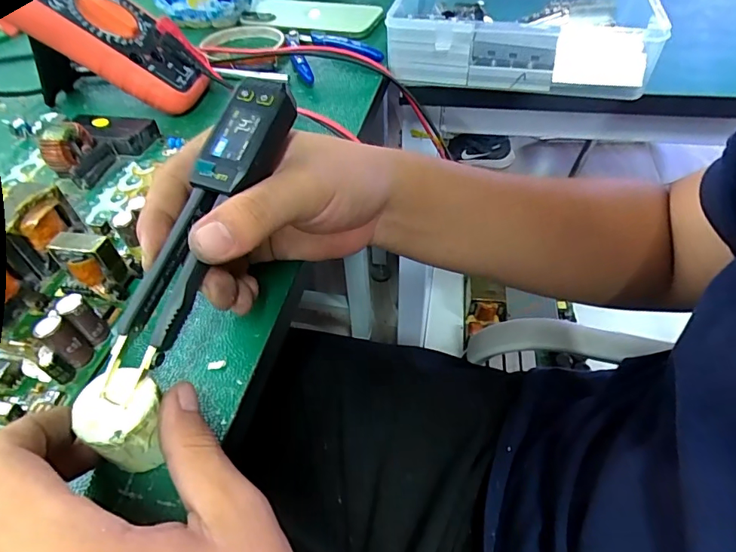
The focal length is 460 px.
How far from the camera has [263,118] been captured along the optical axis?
19.9 centimetres

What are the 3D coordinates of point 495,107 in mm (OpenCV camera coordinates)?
(117, -156, 429)

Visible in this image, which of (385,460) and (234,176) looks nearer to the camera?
(234,176)

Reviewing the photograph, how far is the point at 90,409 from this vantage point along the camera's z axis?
0.562ft

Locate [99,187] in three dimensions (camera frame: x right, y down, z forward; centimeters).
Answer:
(-18.1, -6.0, 31.4)

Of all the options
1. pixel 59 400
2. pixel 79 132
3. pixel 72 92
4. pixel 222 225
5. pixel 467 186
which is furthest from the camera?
pixel 72 92

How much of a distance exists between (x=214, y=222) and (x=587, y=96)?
355mm

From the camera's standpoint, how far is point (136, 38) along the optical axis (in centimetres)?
37.0

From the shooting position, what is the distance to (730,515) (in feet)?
0.653

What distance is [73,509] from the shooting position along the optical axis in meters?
0.125

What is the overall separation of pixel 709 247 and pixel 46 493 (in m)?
0.344

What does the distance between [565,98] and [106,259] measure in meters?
0.376

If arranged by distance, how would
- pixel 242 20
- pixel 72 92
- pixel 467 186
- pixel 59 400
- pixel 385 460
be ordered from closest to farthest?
pixel 59 400
pixel 467 186
pixel 385 460
pixel 72 92
pixel 242 20

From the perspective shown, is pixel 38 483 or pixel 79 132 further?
pixel 79 132

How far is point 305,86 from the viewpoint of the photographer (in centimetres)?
41.3

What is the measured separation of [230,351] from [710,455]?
22.8 centimetres

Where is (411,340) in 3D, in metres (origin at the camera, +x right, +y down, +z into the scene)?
(0.074, 0.110, 0.789)

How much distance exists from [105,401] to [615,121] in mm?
458

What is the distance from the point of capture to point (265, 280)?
252 mm

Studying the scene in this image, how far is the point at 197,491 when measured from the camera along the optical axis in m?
0.156

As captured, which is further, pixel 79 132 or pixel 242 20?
pixel 242 20

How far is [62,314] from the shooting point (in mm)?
207
